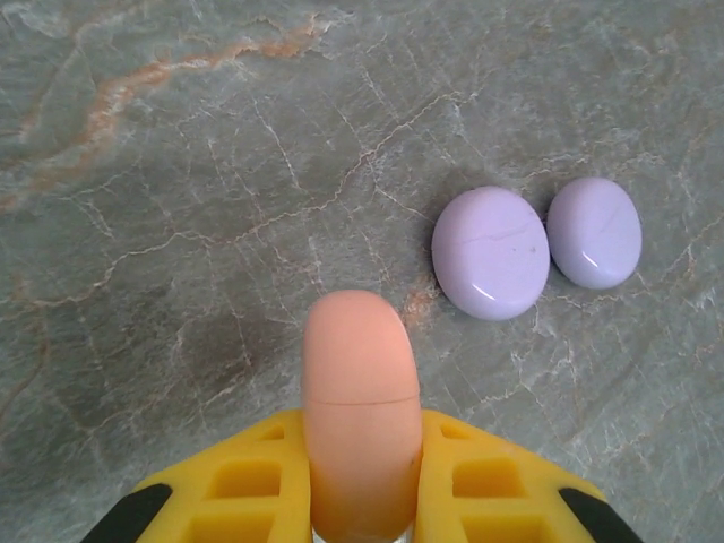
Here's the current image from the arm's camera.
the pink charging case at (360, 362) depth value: 7.3 centimetres.
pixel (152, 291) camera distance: 12.0 centimetres.
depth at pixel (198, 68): 13.3 centimetres.
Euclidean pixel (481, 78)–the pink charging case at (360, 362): 16.1 centimetres.
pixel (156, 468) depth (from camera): 11.6 centimetres.
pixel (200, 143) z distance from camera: 13.1 centimetres.
